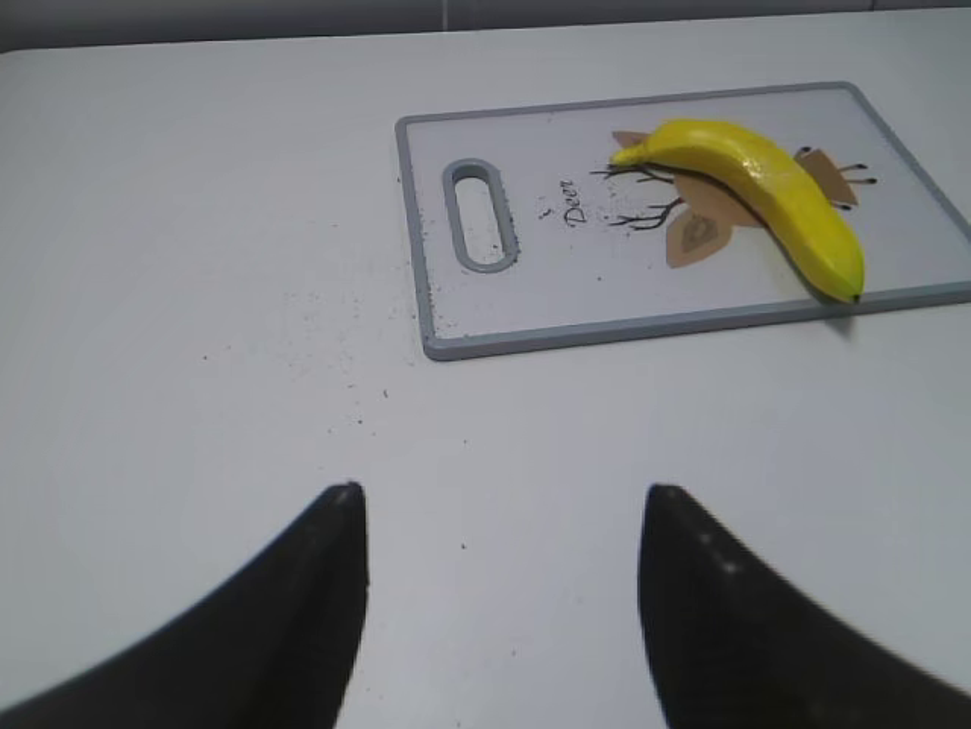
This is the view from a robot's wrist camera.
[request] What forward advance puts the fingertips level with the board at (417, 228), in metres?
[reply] 0.380 m.
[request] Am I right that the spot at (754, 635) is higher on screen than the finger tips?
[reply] No.
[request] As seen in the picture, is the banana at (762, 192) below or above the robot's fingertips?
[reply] Above.
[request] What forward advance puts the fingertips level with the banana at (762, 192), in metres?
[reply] 0.379 m.
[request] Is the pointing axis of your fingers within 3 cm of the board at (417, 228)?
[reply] No.
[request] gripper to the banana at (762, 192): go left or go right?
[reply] Right.
